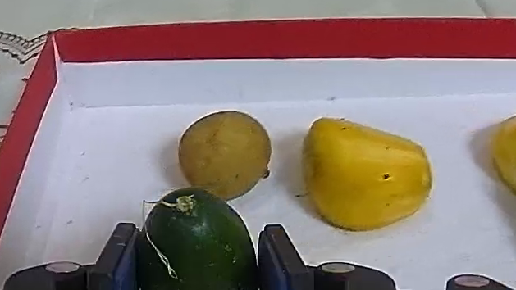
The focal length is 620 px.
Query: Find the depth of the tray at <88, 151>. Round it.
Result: 22 cm
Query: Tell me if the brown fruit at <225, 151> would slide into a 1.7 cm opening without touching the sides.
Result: nope
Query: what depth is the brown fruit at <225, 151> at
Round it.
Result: 19 cm
